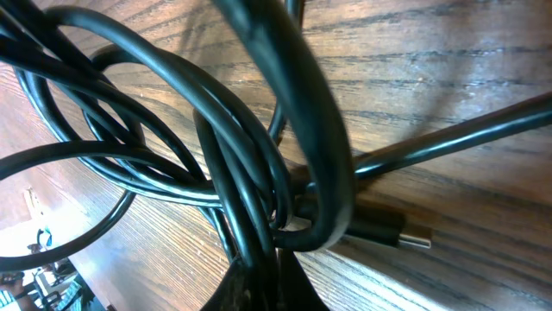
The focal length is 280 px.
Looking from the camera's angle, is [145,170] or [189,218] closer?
[145,170]

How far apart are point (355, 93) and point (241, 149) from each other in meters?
0.03

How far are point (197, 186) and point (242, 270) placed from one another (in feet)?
0.11

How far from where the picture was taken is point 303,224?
0.318 feet

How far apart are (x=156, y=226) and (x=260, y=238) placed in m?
0.15

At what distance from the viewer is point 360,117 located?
7.4 centimetres

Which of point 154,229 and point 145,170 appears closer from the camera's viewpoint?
point 145,170

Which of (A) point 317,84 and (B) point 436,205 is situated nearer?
(A) point 317,84

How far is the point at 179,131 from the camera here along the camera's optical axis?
13.6 cm

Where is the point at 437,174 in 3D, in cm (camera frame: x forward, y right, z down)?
(6.6, 3.9, 0.5)

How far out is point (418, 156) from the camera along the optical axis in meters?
0.07

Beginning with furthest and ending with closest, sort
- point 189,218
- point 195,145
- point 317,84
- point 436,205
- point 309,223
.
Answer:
1. point 189,218
2. point 195,145
3. point 309,223
4. point 436,205
5. point 317,84

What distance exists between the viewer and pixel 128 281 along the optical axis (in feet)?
1.02

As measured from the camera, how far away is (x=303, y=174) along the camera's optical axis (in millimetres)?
92

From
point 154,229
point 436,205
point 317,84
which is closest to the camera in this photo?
point 317,84

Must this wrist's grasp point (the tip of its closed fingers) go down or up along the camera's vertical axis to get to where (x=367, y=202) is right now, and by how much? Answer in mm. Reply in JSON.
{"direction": "up", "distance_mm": 21}

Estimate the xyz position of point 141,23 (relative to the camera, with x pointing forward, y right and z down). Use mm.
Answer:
(128, -61, -60)

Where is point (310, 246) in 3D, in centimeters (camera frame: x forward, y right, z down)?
(7.7, 1.0, 2.5)

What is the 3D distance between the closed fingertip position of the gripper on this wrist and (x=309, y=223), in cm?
1.7

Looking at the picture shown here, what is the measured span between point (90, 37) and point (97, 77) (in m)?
0.12

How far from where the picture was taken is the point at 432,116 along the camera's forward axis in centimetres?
6.3

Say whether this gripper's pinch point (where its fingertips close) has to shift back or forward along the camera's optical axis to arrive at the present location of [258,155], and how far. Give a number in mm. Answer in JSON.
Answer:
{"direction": "back", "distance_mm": 23}

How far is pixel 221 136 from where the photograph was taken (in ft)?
0.23

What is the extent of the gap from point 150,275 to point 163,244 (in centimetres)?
6.9

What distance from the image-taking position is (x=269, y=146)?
0.07m

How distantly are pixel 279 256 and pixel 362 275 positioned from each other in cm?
3.0

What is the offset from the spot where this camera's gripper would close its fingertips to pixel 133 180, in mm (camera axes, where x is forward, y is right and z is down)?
(2, -49, -26)
